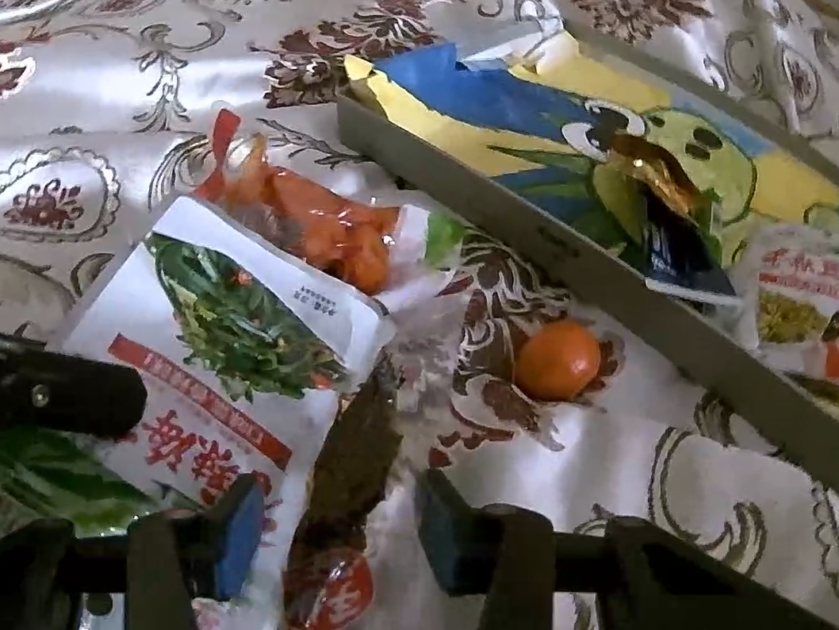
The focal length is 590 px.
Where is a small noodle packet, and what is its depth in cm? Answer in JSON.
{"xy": [368, 247], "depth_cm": 26.4}
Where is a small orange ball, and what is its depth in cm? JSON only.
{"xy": [557, 362], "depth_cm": 21.4}
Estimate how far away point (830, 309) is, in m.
0.211
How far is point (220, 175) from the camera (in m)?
0.280
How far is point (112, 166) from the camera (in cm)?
27.6
